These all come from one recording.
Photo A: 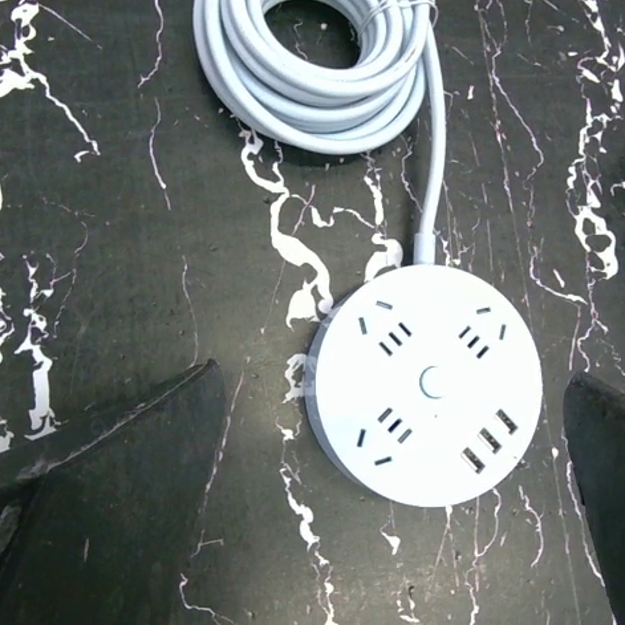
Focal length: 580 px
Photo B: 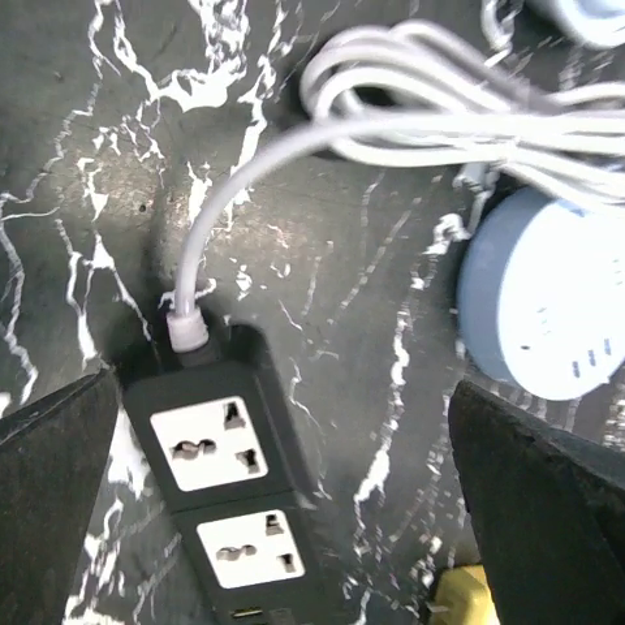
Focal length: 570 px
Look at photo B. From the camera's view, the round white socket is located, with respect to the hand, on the right.
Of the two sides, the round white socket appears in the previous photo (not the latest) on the right.
